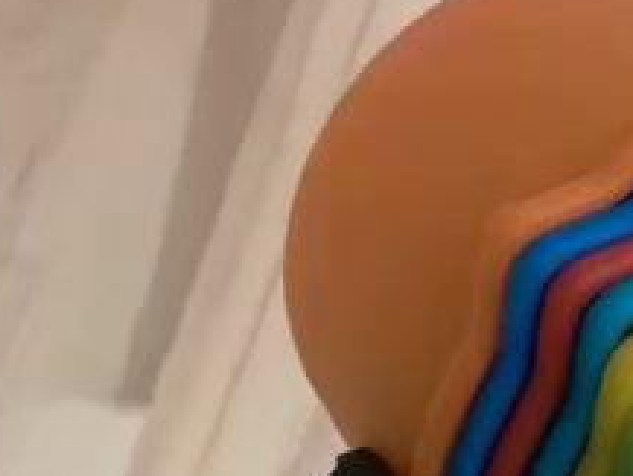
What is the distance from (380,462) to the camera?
98 millimetres

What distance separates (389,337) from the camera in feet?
0.34

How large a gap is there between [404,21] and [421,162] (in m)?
0.21

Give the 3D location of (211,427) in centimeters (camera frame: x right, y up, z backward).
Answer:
(-3.7, -6.9, -34.3)

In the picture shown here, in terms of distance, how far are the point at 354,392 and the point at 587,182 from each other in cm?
4.0

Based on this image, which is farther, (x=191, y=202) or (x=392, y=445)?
(x=191, y=202)

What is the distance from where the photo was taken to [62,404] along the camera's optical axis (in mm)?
314

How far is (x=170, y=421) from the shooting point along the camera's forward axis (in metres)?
0.34

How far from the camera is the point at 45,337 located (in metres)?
0.30

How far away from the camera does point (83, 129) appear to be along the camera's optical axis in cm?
27.9

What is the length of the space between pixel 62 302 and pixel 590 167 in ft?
0.78

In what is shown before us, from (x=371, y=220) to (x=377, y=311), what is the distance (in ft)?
0.04

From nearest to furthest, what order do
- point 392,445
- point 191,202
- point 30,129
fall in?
point 392,445 → point 30,129 → point 191,202

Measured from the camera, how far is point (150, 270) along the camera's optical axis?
307 millimetres

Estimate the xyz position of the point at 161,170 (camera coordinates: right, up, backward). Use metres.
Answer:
(-0.045, 0.019, -0.294)

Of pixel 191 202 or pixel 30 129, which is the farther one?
pixel 191 202

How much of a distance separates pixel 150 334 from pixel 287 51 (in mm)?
102

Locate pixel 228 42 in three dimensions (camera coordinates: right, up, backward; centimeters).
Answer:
(-2.4, 5.6, -28.5)

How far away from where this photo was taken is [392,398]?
0.10 metres

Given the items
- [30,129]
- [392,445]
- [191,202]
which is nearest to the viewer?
[392,445]

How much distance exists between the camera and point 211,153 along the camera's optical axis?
0.30 meters
